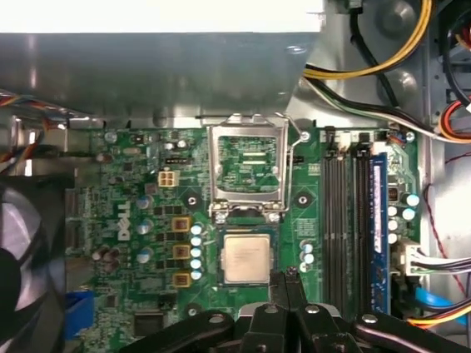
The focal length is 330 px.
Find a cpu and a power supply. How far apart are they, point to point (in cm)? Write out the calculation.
Cpu: at (247, 257), depth ~ 21.9 cm
Power supply: at (159, 53), depth ~ 10.3 cm
Difference in the image plane ~ 10.1 cm
Depth difference = 21.9 - 10.3 = 11.6 cm
Distance = sqrt(difference in the image plane**2 + depth difference**2) = sqrt(10.1**2 + 11.6**2) = 15.4 cm
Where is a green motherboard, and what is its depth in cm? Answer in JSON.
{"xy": [126, 170], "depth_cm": 22.4}
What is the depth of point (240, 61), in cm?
11.1
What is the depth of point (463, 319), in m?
0.183
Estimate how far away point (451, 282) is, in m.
0.239
